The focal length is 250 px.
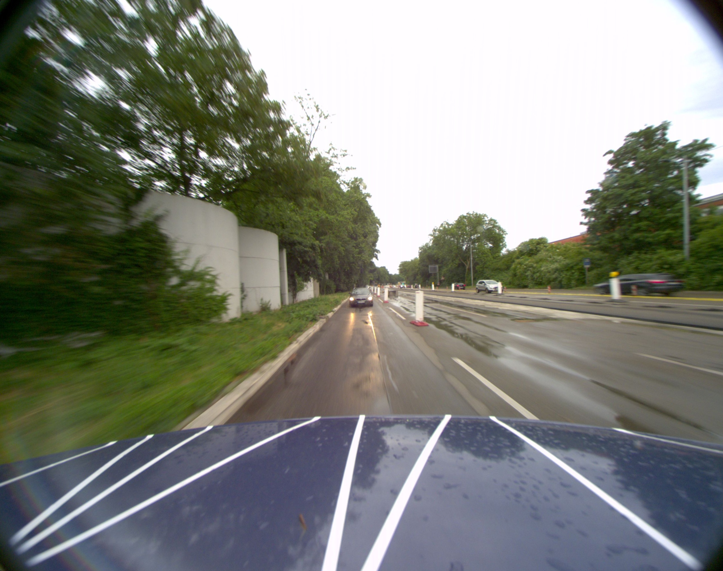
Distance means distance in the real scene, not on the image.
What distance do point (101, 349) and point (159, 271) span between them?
2406 mm

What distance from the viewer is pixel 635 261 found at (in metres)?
22.0

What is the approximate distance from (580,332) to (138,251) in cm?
1288

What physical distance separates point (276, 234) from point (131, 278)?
30.2 ft

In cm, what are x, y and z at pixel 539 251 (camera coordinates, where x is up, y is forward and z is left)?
(564, 3880, -2695)

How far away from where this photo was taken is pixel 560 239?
43021 millimetres

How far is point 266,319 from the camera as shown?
10.8 metres

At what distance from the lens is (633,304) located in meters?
12.6

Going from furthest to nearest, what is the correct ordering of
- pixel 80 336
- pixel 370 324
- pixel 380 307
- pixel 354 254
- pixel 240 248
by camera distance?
pixel 354 254 > pixel 380 307 > pixel 240 248 > pixel 370 324 > pixel 80 336

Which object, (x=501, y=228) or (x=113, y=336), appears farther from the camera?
(x=501, y=228)

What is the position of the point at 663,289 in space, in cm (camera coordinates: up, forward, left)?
(-9, 1485, -1756)

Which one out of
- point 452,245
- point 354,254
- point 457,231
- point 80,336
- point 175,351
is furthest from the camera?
point 452,245

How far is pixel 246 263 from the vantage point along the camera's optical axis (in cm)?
1245

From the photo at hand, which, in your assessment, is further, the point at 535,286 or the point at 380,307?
the point at 535,286

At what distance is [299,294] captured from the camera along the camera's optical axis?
2642 cm

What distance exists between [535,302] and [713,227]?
18.2 metres

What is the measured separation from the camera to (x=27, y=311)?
590 cm

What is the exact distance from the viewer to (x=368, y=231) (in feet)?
195

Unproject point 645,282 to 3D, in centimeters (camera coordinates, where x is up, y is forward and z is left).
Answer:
(33, 1584, -1760)

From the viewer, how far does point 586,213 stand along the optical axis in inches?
1017

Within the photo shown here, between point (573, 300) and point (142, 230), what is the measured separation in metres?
21.0

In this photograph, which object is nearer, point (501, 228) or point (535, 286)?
point (535, 286)

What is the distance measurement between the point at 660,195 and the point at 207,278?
33.9m
